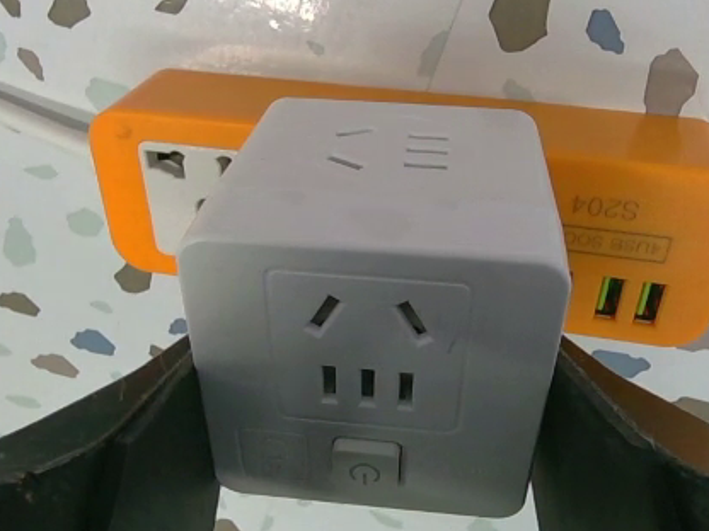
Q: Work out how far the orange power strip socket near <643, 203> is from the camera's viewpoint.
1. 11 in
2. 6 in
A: 2
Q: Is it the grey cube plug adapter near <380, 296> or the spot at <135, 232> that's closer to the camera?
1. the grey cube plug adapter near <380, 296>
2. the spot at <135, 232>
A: 1
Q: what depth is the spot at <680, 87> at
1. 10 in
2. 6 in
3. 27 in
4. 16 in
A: 2
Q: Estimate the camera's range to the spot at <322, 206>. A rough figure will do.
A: 4 in
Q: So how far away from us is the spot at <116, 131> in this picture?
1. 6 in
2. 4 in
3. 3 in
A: 1
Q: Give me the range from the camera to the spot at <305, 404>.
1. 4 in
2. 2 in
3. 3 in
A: 1
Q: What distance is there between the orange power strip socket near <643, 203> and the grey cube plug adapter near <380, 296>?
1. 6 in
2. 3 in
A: 2
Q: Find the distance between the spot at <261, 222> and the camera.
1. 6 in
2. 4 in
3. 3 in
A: 2
